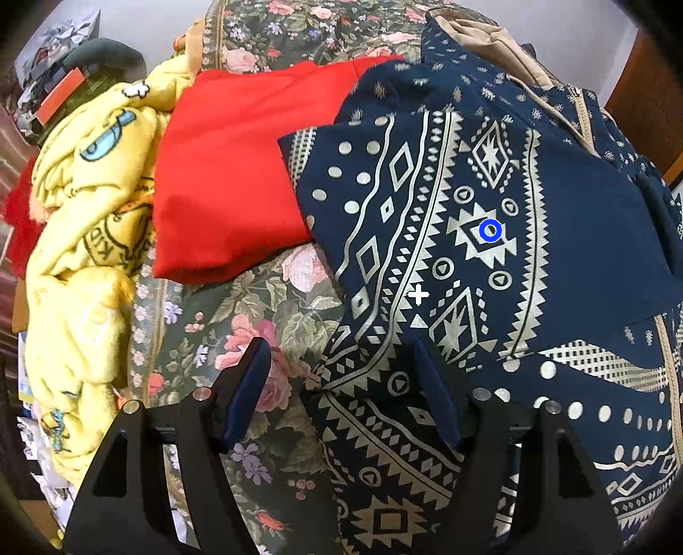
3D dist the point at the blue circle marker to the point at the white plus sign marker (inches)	2.1
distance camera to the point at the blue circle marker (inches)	4.7
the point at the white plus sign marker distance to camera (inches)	4.7
